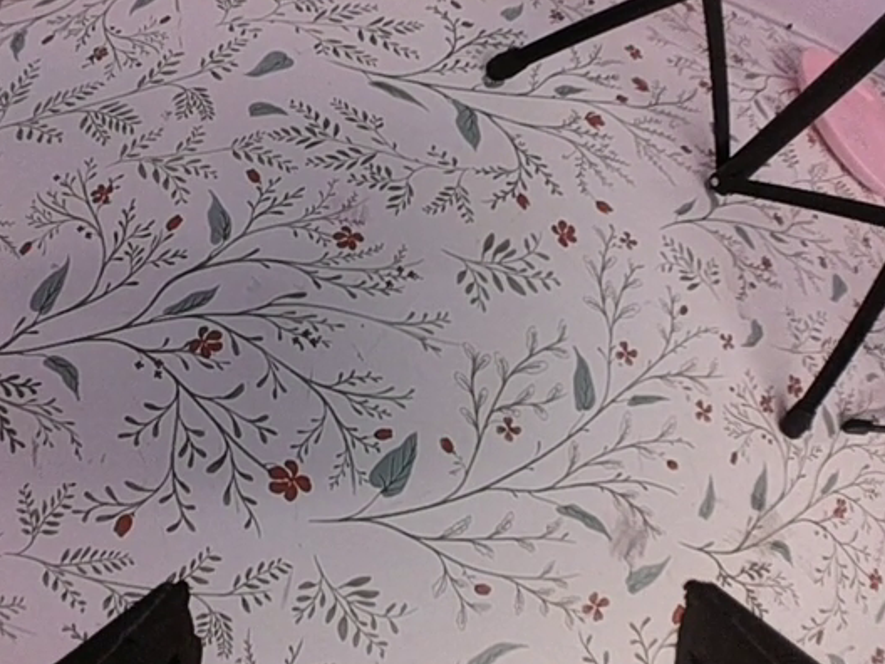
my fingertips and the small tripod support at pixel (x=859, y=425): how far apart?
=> 40.4 centimetres
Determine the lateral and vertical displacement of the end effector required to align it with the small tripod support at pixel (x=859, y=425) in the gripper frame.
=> 31.6 centimetres right, 12.2 centimetres down
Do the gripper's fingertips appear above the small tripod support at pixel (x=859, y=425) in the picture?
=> no
